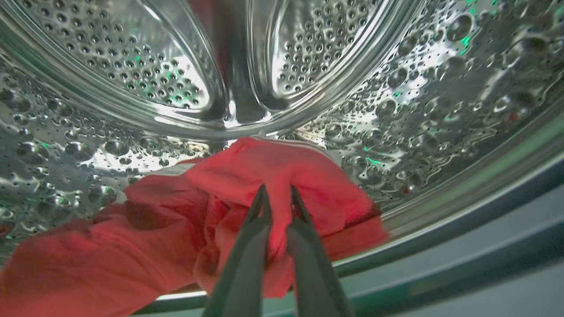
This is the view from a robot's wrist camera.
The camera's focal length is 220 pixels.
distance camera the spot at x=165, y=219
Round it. 13 cm
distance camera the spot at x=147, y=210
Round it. 13 cm
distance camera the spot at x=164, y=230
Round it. 12 cm
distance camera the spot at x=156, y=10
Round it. 23 cm
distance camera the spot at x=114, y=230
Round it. 11 cm
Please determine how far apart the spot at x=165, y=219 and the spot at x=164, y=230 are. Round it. 1 cm
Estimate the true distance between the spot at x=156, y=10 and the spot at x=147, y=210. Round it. 22 cm
